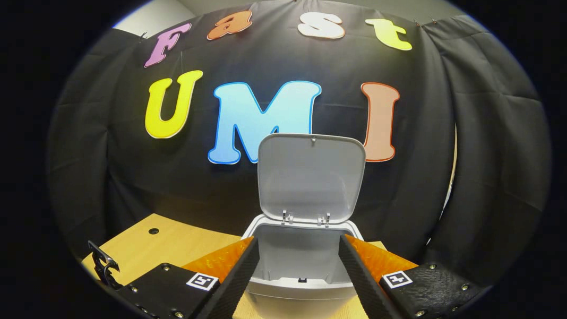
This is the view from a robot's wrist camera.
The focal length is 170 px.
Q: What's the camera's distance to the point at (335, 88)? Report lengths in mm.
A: 474 millimetres
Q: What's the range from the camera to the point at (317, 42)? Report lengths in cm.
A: 47.0 centimetres
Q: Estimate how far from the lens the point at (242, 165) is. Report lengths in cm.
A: 52.5 centimetres
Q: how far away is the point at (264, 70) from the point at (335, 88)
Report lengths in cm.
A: 24.2 centimetres
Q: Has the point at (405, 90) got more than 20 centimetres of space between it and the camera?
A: yes
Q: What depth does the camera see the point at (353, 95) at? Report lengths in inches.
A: 18.6 inches
